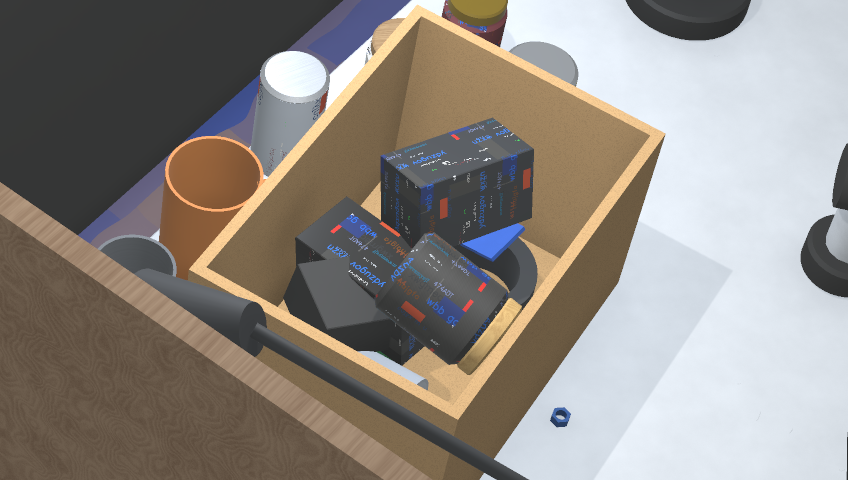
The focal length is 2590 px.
What distance is the mug at pixel (206, 185) from the camera at? Report lengths in m.
Answer: about 2.44 m
What distance is the can at pixel (287, 104) from the camera at? Report lengths in m.
Answer: about 2.42 m
depth from camera for the nut at pixel (560, 421)
Report lengths in m.
Answer: about 2.37 m
what is distance of pixel (457, 475) to the camera
Report lengths in m.
Answer: about 2.21 m
